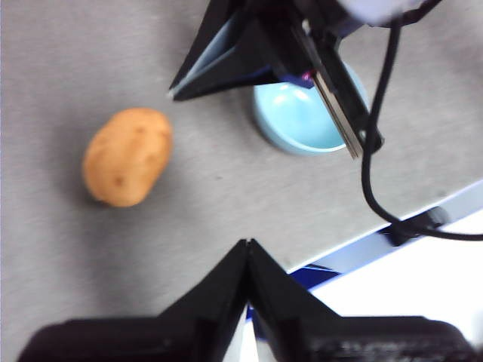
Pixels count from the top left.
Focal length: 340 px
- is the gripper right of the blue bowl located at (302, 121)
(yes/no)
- no
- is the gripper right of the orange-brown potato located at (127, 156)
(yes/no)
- yes
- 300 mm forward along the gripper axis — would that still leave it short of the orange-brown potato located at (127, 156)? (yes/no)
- no
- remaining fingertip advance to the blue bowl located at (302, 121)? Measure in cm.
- 29.2 cm
